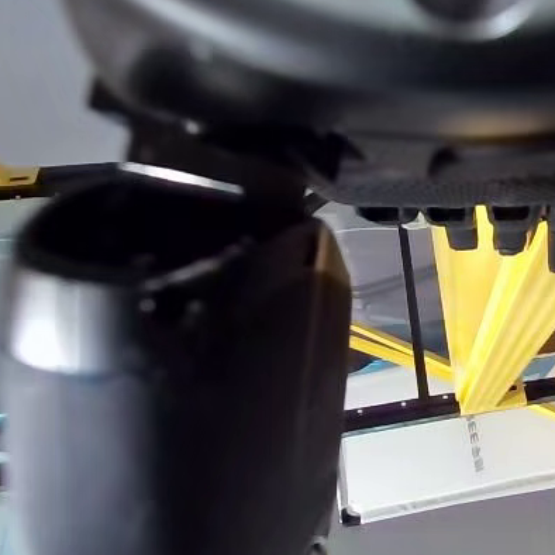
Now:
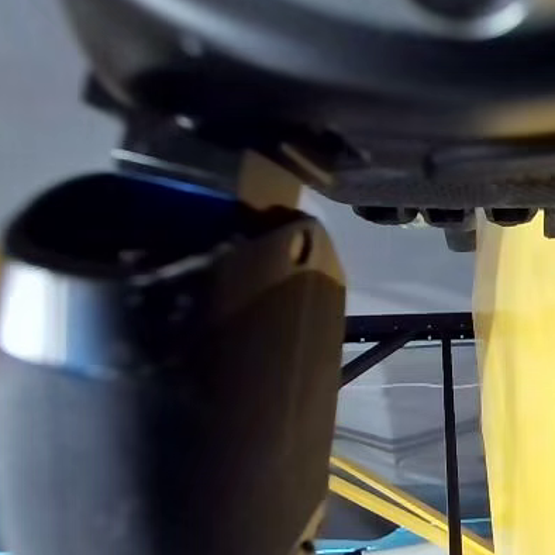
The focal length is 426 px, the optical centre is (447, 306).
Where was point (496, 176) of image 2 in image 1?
on the gripper
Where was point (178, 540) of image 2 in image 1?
on the gripper
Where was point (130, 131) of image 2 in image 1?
on the gripper
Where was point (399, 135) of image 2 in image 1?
on the gripper
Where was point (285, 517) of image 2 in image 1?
on the gripper
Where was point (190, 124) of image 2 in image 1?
on the gripper
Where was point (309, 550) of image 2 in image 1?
on the gripper
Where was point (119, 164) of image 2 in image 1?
on the gripper
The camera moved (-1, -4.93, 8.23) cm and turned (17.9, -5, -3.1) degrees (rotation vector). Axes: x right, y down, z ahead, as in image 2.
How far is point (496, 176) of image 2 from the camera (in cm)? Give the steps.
Same point in image 1: it moves with the camera, so can't triangulate
Depth by eye ≈ 6.3 cm
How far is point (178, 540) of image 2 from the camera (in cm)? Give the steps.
Same point in image 1: it moves with the camera, so can't triangulate
Depth by eye ≈ 4.3 cm
